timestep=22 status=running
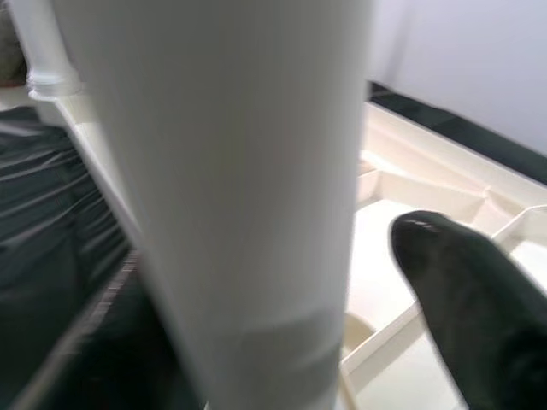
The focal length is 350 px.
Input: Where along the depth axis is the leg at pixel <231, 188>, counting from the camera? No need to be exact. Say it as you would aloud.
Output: Six centimetres.
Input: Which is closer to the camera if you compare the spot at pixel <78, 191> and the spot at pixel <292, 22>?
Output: The spot at pixel <292, 22>.
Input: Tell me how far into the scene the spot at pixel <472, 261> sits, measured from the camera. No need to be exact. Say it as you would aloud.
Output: Seven centimetres.
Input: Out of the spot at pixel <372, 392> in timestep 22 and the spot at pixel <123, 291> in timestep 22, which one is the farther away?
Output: The spot at pixel <372, 392> in timestep 22.
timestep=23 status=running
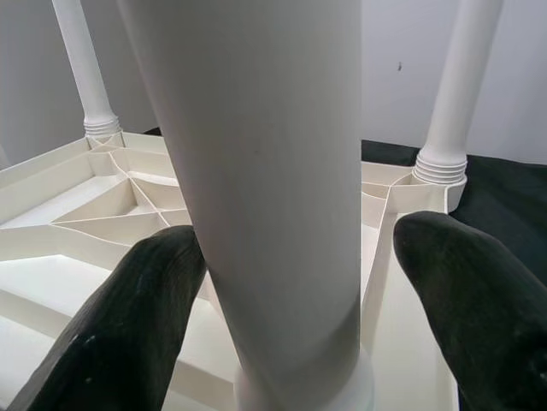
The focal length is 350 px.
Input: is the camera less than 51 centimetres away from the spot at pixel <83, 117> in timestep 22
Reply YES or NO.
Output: YES.
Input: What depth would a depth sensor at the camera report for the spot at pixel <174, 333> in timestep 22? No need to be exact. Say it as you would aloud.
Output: Six centimetres.
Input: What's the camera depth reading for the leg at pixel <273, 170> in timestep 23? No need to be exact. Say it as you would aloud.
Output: Six centimetres.
